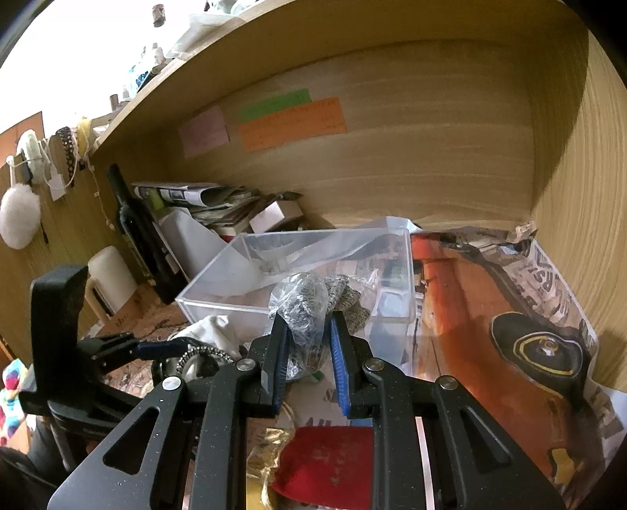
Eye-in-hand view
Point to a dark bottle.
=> (133, 232)
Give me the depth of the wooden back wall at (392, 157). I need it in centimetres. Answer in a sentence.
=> Relative to the camera, the wooden back wall at (392, 157) sits at a depth of 34.3 cm.
